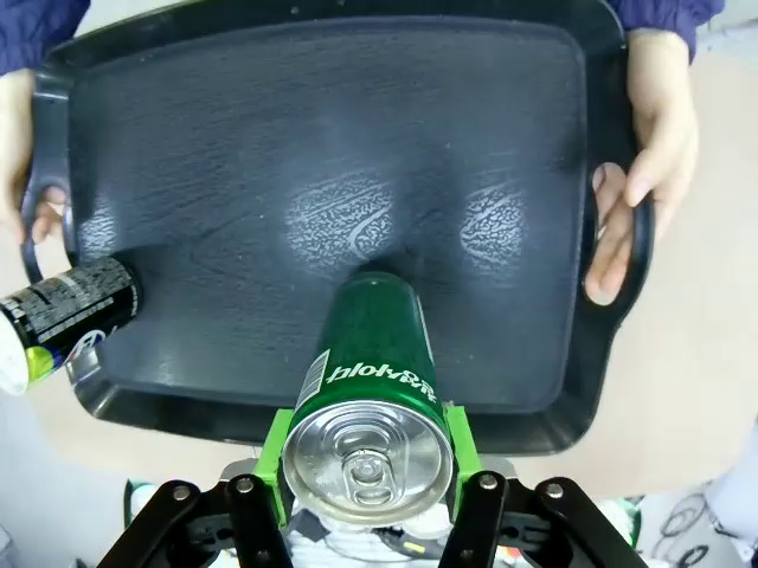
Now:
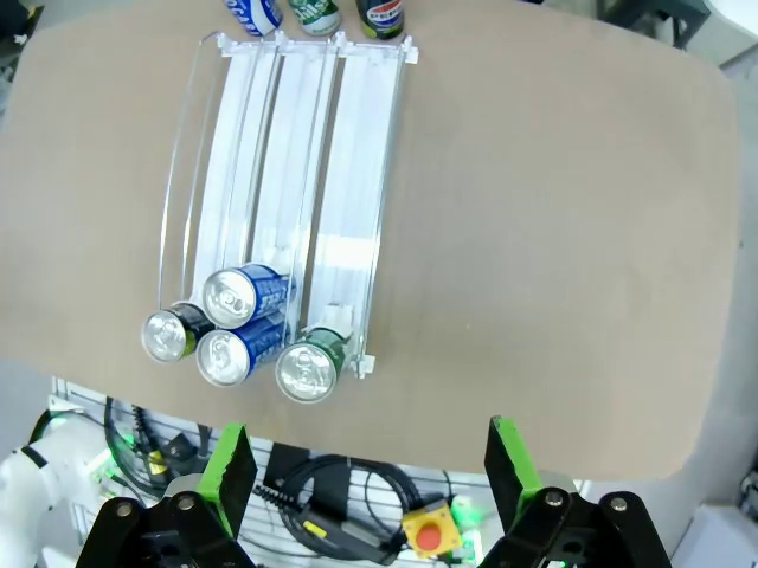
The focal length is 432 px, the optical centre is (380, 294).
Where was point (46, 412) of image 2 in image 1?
[129, 484]
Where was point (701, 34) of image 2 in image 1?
out of view
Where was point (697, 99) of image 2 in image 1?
out of view
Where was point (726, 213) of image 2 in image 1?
out of view
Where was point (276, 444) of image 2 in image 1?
hidden
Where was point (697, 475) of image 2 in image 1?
hidden
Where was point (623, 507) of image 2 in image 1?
on the gripper
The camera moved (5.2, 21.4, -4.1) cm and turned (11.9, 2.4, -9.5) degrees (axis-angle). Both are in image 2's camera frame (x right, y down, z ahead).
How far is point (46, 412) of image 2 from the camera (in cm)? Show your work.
Same point in image 1: (129, 484)
Lens distortion: too large to triangulate
Depth ≈ 68.9 cm
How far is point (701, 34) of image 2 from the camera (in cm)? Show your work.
Same point in image 1: out of view, so can't triangulate
Depth ≈ 115.4 cm
